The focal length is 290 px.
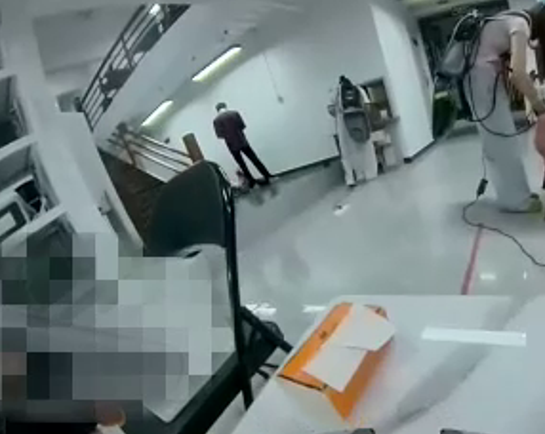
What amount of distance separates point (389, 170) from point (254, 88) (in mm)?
2836

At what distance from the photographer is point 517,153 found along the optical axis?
4.240 ft

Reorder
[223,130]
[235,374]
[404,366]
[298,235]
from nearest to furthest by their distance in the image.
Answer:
[404,366], [235,374], [298,235], [223,130]

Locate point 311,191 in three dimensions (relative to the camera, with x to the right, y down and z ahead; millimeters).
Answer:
(502, -349, 3994)

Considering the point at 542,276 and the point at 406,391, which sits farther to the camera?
the point at 542,276

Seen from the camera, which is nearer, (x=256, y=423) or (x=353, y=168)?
(x=256, y=423)

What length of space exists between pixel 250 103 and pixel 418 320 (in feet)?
18.006

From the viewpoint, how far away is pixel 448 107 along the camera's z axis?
4.778 feet

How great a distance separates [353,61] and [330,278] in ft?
11.780

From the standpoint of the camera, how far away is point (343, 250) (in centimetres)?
193.3

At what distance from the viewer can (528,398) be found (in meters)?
0.178

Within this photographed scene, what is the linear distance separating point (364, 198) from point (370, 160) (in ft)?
2.868

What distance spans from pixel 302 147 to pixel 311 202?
5.504 feet

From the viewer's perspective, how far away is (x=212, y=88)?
574.9 centimetres

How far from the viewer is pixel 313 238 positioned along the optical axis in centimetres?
242.1

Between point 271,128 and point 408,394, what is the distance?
533.8 centimetres

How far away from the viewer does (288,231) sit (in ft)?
9.610

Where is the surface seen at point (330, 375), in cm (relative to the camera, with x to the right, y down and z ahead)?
(5.5, 17.9, 29.5)

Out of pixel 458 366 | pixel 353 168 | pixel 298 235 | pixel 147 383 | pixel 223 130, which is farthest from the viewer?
pixel 223 130

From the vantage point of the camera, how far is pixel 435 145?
4467 millimetres

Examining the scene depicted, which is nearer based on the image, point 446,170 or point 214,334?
point 214,334

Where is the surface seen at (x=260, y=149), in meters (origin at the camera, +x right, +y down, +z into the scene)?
(-0.252, -1.221, 5.641)

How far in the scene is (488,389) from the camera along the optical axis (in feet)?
0.723
